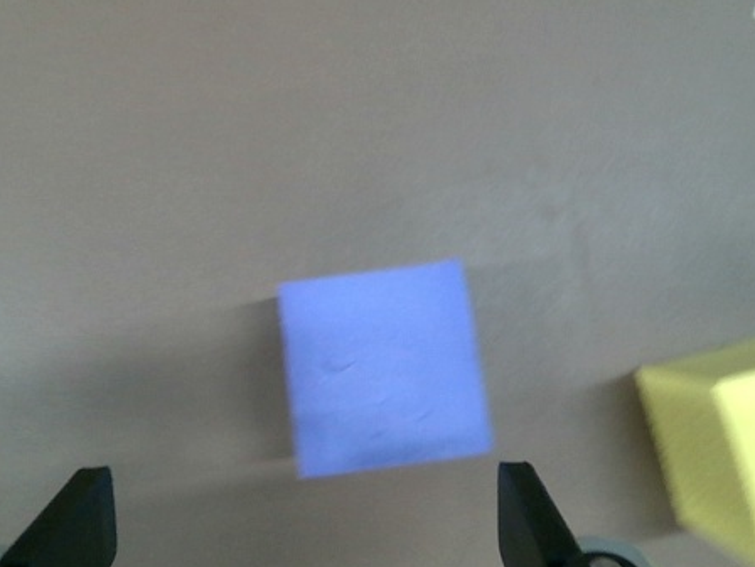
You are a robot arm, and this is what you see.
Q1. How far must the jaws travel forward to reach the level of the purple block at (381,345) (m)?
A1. 0.040 m

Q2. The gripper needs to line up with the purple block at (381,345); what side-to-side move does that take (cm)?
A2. right by 2.1 cm

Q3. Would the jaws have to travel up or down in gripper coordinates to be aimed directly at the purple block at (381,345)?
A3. up

